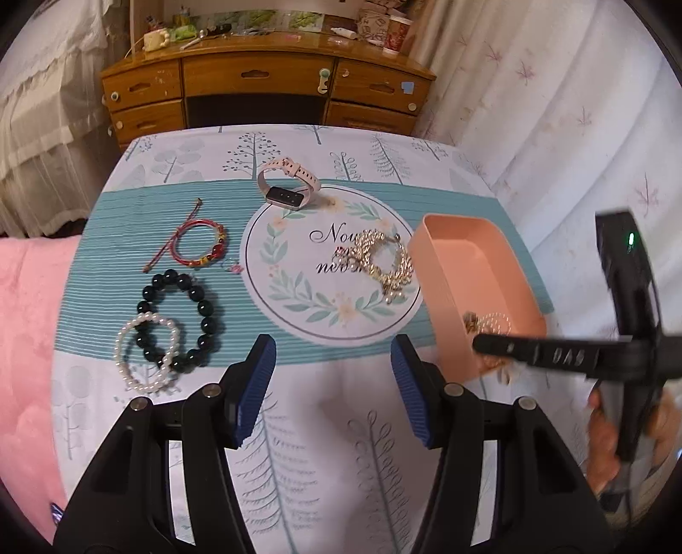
Where along the depth axis is the spot at pixel (x=471, y=323), counting from the camera (cm)?
24.7 cm
What's the range from the camera to the spot at pixel (x=304, y=289) (cm)?
24.6 cm
Who's closer to the camera, the spot at pixel (x=246, y=167) or the spot at pixel (x=270, y=258)?
the spot at pixel (x=270, y=258)
